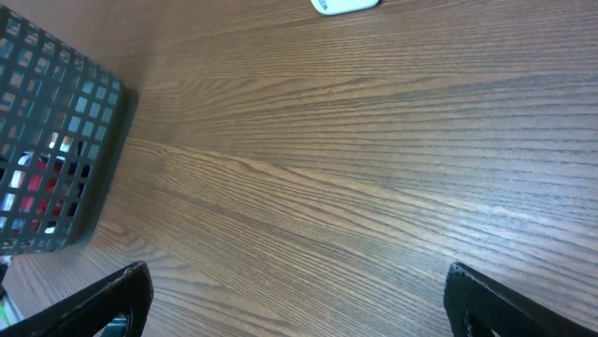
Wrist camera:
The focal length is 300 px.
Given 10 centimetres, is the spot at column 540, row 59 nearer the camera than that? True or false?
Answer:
False
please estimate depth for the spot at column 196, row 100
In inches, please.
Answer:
Somewhere near 20.3 inches.
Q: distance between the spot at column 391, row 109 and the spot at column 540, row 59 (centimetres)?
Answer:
Around 13.1 centimetres.
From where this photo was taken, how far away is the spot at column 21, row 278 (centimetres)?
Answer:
Looks like 70.8 centimetres.
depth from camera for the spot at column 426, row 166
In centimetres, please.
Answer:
28.8 centimetres.
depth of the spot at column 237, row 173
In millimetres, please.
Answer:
Roughly 419 millimetres.
